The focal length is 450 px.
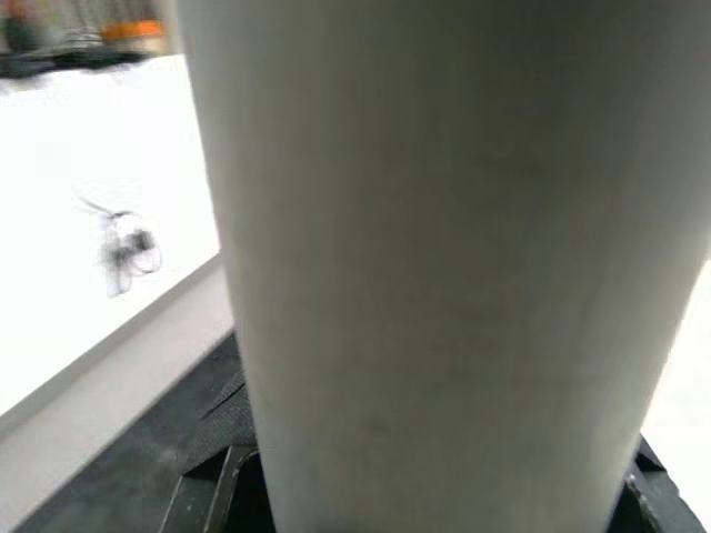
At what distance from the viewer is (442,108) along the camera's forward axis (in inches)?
1.73

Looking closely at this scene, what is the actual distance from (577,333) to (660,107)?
25 millimetres

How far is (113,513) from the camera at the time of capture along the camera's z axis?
0.655 feet

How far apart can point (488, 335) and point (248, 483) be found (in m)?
0.044

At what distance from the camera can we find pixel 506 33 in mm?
41

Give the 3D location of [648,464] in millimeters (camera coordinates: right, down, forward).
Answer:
(46, 32, 70)

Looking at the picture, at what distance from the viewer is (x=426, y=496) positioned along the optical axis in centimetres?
6.0

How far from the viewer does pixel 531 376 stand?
0.052 meters

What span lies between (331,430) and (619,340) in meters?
0.037

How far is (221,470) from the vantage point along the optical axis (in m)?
0.068

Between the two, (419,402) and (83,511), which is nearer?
(419,402)

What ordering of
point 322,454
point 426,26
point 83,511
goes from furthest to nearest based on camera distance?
point 83,511 > point 322,454 > point 426,26

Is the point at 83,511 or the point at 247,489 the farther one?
the point at 83,511

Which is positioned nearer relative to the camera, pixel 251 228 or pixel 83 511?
pixel 251 228

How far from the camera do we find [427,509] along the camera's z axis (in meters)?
0.061

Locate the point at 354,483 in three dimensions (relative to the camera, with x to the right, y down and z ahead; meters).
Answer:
(0.000, 0.031, 0.062)

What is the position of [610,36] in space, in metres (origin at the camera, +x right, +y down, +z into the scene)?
(0.024, -0.021, 0.042)

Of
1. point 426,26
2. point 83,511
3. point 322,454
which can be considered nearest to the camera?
point 426,26

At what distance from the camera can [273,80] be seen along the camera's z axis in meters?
0.047

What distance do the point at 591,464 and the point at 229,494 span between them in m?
0.051

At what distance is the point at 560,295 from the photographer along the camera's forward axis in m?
0.049

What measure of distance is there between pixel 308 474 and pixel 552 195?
1.98 inches
